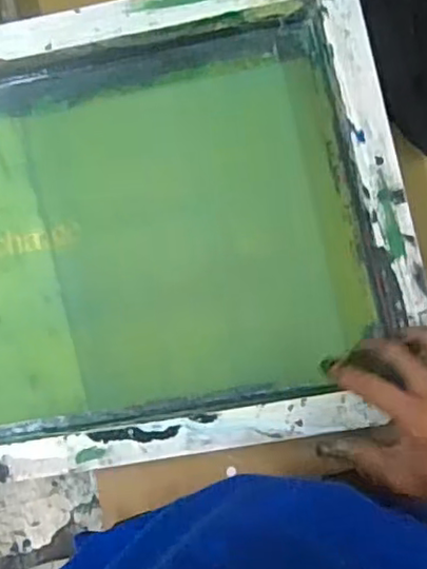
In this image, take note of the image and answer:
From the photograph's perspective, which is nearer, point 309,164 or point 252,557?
point 252,557

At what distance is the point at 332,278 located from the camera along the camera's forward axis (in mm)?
547

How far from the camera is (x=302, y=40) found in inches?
21.89

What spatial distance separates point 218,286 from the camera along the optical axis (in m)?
0.557

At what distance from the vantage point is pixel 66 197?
558 mm

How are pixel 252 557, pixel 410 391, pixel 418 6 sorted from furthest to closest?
pixel 418 6, pixel 410 391, pixel 252 557

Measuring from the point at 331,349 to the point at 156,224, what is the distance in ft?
0.583

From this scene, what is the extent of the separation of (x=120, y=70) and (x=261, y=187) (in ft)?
0.506

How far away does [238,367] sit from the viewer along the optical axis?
21.55 inches

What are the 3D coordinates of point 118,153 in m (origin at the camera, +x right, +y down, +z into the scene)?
(-0.081, -0.111, 0.562)

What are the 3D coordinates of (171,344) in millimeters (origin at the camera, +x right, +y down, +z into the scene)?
(-36, 50, 552)

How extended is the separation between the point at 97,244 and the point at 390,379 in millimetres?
259

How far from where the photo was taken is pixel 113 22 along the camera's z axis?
0.530 meters

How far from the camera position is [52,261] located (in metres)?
0.555

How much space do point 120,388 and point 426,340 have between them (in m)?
0.244

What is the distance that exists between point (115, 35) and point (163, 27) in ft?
0.128

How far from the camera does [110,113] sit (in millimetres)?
561

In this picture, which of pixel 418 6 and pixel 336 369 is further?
pixel 418 6

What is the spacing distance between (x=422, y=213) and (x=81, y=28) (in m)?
0.327

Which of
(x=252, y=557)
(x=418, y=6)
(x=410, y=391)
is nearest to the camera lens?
(x=252, y=557)

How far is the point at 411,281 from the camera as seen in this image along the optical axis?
507mm

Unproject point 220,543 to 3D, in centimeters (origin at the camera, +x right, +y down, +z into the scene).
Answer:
(0.4, 14.3, 36.1)
